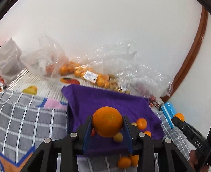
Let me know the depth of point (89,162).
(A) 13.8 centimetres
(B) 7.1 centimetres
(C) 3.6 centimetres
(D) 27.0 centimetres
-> A
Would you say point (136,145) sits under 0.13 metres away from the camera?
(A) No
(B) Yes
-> B
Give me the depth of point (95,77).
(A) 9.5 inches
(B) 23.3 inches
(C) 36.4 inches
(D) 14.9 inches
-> D
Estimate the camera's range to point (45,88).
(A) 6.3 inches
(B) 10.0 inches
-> B
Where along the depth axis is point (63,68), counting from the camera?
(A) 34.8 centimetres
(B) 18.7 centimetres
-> A
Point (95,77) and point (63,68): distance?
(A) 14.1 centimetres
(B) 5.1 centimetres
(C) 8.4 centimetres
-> A
